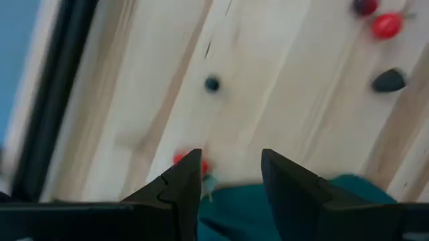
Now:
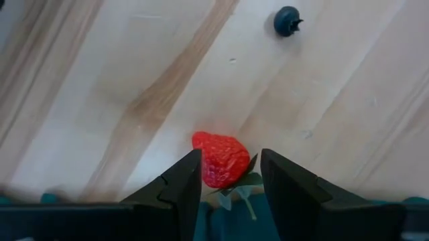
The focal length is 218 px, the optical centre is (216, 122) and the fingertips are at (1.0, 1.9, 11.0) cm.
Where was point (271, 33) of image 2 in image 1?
[207, 90]
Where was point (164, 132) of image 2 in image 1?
[157, 160]
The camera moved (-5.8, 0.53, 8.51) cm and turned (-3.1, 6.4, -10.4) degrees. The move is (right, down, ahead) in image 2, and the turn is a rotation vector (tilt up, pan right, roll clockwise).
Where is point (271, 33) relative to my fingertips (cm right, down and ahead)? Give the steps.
Same point in image 1: (207, 90)
Lens distortion: small
With the camera's turn undone = (207, 90) rotated by (3.1, -6.4, 10.4) degrees = (189, 74)
Shift in x = 189 − 271 = -82 px
Pixels from centre = 189 − 216 = -27 px
Depth = (focal length × move right − pixels from centre × move ahead) / shift = (218 × (-5.8) − (-27) × 8.51) / (-82) = (-1264.4 − (-229.77)) / (-82) = -1034.63 / (-82) = 12.6 cm
Right of the camera = (x − centre x) × depth / focal length = (271 − 216) × 12.6 / 218 = 3.2 cm
Down from the camera = (y − centre y) × depth / focal length = (33 − 122) × 12.6 / 218 = -5.1 cm
From the fingertips = (right, down, depth) − fingertips = (3.2, -5.1, 12.6) − (1.0, 1.9, 11.0) = (2.2, -7.0, 1.6) cm
Is that point where the fingertips would close? no
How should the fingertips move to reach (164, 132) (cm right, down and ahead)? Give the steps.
Same point in image 1: (157, 160)
Lens distortion: small
With the camera's turn undone = (157, 160) rotated by (3.1, -6.4, 10.4) degrees = (125, 135)
Shift in x = 125 − 164 = -39 px
Pixels from centre = 125 − 216 = -91 px
Depth = (focal length × move right − pixels from centre × move ahead) / shift = (218 × (-5.8) − (-91) × 8.51) / (-39) = (-1264.4 − (-774.41)) / (-39) = -489.99 / (-39) = 12.6 cm
Right of the camera = (x − centre x) × depth / focal length = (164 − 216) × 12.6 / 218 = -3.0 cm
Down from the camera = (y − centre y) × depth / focal length = (132 − 122) × 12.6 / 218 = 0.6 cm
From the fingertips = (right, down, depth) − fingertips = (-3.0, 0.6, 12.6) − (1.0, 1.9, 11.0) = (-4.0, -1.3, 1.6) cm
Is that point where the fingertips would close? no
